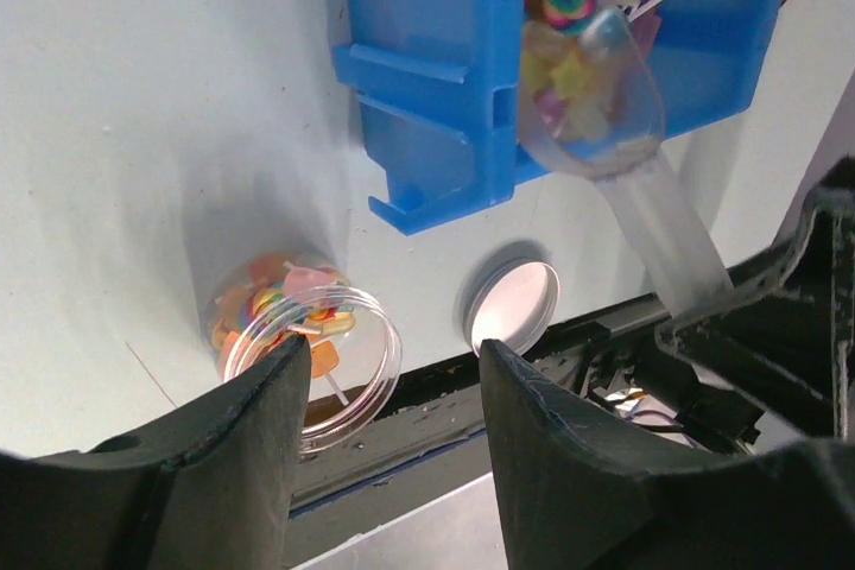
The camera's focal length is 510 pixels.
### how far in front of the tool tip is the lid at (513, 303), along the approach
15 cm forward.

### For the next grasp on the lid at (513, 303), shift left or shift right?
Right, as far as I can tell.

